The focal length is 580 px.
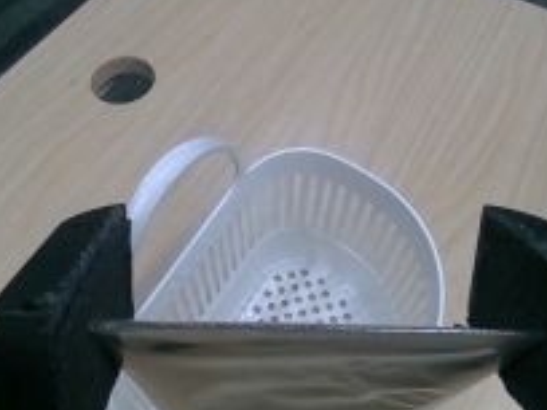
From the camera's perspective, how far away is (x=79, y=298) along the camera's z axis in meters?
0.077

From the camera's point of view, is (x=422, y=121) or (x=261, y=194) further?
(x=422, y=121)

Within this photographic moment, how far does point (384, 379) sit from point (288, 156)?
215 millimetres

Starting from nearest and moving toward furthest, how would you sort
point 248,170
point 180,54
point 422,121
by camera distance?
1. point 248,170
2. point 422,121
3. point 180,54

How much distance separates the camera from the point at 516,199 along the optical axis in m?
0.397

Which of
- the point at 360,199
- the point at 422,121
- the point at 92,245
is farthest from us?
the point at 422,121

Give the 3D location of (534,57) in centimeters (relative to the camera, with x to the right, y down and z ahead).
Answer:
(20.5, -11.6, 46.4)

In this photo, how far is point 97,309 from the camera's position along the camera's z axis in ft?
0.277

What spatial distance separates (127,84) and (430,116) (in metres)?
0.236

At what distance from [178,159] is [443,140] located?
259 mm

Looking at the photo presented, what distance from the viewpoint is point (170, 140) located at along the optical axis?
41.7cm

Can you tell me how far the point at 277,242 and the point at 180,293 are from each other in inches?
3.62

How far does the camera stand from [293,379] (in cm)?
7.8

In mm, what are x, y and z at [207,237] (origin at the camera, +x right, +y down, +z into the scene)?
(-31, 15, 271)

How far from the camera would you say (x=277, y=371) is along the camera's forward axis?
0.250 feet

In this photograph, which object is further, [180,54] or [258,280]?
[180,54]

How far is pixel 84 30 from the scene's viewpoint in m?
0.474

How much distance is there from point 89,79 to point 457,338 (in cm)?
42.4

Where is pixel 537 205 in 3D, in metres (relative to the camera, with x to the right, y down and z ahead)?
(0.176, 0.000, 0.394)

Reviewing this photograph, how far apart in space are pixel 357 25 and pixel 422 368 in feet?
1.442

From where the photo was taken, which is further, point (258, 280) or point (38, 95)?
point (38, 95)

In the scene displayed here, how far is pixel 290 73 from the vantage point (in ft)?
1.481

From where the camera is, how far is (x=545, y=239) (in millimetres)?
88
